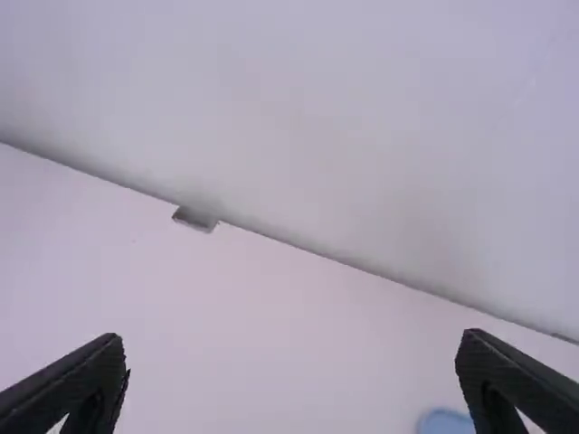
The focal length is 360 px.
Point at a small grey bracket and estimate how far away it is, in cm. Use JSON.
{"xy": [202, 221], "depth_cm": 53.9}
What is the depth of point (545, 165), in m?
0.37
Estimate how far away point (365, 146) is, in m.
0.42
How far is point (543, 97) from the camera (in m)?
0.33
